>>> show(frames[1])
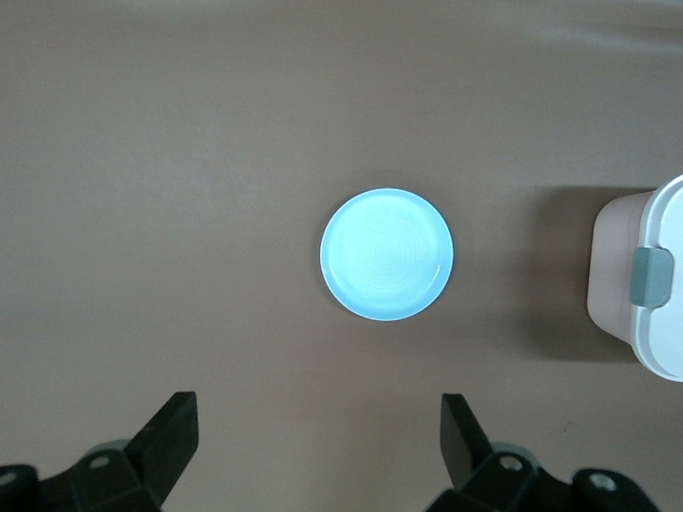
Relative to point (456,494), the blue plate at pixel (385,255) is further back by 0.51 m.
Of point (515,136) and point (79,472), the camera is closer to point (79,472).
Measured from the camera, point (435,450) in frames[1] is 0.63 m away.
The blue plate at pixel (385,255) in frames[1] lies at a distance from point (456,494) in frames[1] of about 0.51 m.
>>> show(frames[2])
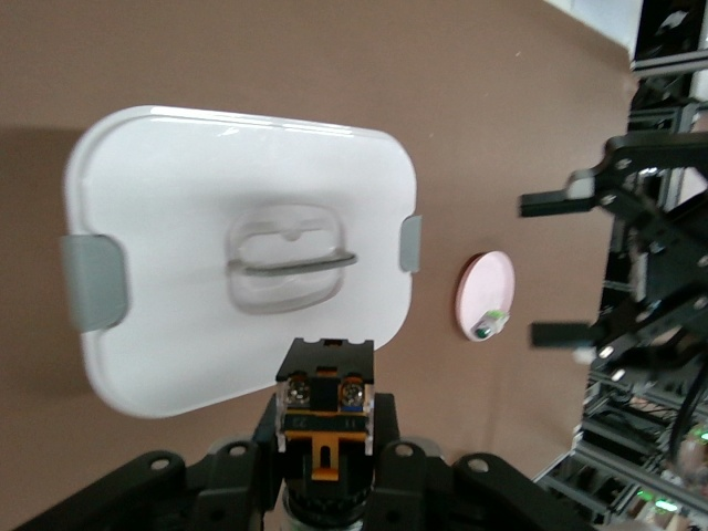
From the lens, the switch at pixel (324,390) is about 0.12 m away.
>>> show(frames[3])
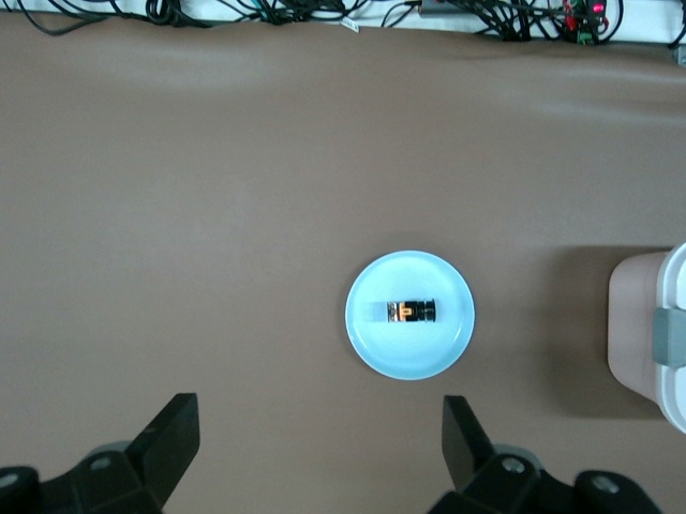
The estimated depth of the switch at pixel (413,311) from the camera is 0.58 m.
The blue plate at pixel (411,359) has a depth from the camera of 0.61 m.
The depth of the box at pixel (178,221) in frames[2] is 0.31 m.
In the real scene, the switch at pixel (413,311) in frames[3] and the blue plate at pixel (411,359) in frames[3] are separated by 0.08 m, point to point.
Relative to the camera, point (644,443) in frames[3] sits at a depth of 0.62 m.
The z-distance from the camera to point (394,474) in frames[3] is 0.62 m.
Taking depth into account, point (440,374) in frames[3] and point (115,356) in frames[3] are 0.48 m apart.
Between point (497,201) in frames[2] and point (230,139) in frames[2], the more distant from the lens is point (497,201) in frames[2].
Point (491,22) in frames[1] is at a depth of 0.57 m.
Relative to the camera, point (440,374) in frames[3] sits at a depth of 0.62 m.
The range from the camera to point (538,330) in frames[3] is 0.62 m.
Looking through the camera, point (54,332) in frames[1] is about 0.60 m away.
